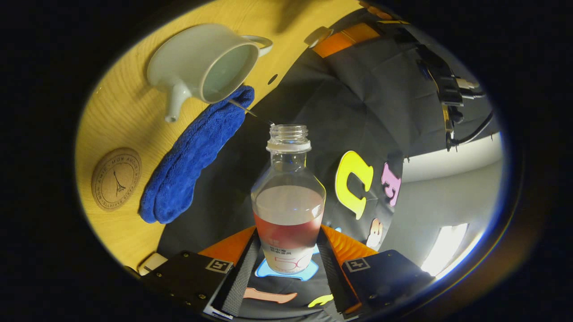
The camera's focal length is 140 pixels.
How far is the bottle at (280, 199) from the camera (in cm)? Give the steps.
Physical size ≈ 5.0 cm
Edge pixels: (251, 199), (325, 199)
Size in the image = 325 − 251 = 74 px
Distance = focal length × physical size / size in the image = 140 × 5.0 / 74 = 9.5 cm
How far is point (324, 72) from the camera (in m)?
0.58
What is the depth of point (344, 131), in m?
0.67
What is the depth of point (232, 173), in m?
0.43
